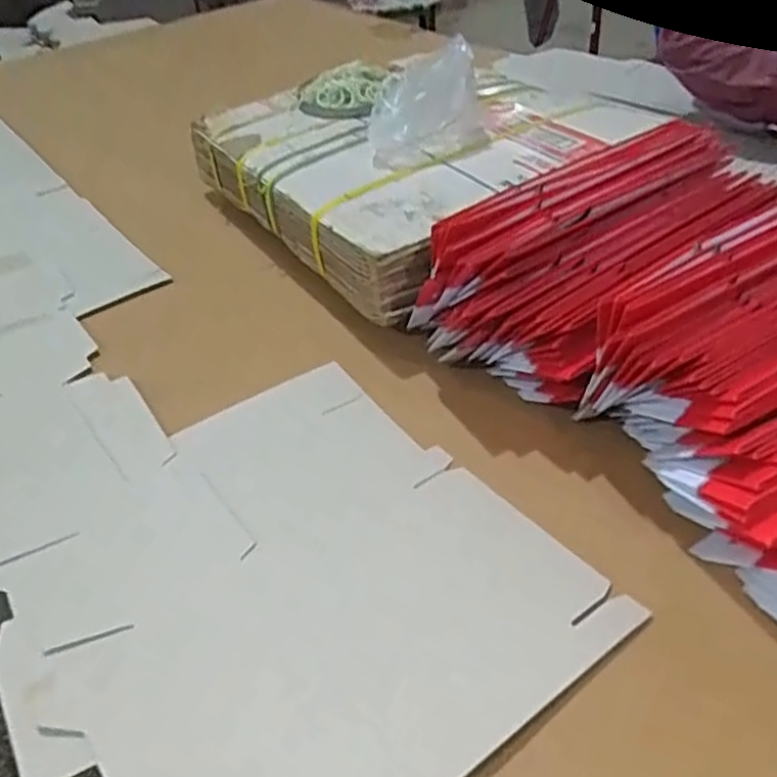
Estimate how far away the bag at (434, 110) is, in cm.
85.4
